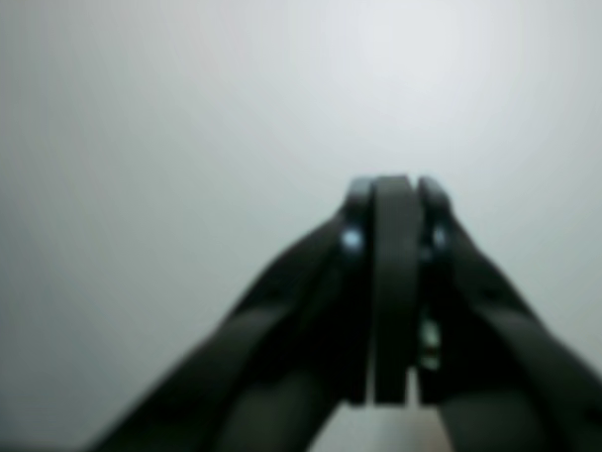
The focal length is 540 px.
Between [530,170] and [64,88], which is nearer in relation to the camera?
[530,170]

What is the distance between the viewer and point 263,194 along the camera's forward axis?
0.231 metres

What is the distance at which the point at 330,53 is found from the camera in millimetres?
233

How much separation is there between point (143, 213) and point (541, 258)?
0.547ft

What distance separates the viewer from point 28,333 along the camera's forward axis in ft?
0.825

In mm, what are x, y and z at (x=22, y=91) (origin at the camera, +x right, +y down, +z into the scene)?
(-127, -62, 274)

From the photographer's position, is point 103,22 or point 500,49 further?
point 103,22

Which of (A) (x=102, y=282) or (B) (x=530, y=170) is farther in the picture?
(A) (x=102, y=282)

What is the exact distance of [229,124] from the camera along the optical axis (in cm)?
24.1

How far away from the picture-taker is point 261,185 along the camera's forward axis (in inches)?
9.13

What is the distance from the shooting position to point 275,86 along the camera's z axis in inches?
9.37

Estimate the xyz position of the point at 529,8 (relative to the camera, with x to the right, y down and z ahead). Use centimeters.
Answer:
(9.2, -8.8, 20.8)

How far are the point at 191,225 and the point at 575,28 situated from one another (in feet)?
0.577

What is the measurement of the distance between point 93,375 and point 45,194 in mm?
84

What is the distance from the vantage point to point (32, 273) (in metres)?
0.256

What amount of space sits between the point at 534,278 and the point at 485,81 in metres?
0.080

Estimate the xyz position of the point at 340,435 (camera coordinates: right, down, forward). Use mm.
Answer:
(16, 81, 206)

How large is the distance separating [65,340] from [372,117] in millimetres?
161

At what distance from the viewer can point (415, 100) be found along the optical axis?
8.58 inches

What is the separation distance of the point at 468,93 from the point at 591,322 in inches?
3.95

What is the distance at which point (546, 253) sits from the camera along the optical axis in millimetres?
189
